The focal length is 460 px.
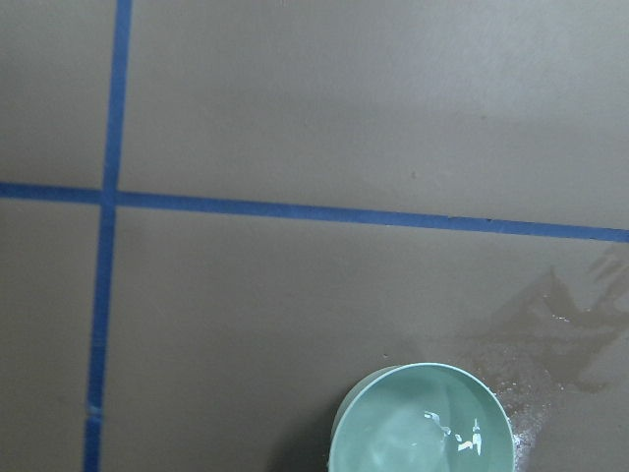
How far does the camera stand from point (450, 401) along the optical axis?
0.313m

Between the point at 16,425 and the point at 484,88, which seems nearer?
the point at 16,425

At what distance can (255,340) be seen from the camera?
0.995ft

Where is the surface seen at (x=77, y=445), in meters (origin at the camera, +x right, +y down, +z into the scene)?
(-0.146, 0.127, 0.280)

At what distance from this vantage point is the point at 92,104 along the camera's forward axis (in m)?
0.292

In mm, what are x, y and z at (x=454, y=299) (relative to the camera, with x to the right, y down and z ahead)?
(101, 44, 331)

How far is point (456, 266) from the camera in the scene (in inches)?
13.09

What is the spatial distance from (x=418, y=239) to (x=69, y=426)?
0.257 metres

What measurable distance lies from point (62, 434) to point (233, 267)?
14.4 cm

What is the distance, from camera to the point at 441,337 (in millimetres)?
327

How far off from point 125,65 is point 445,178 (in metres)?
0.232

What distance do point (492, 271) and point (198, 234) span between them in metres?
0.213

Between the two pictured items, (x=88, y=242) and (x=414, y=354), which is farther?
(x=414, y=354)

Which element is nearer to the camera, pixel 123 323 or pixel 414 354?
pixel 123 323

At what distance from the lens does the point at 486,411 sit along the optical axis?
1.000 feet

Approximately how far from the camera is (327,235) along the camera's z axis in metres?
0.316

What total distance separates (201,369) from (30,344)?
104 millimetres

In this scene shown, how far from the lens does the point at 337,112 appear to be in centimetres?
32.2

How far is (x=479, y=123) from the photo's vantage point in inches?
13.44

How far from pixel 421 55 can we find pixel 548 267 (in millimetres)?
186

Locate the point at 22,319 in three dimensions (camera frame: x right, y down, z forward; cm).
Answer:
(-17.9, 4.9, 27.8)
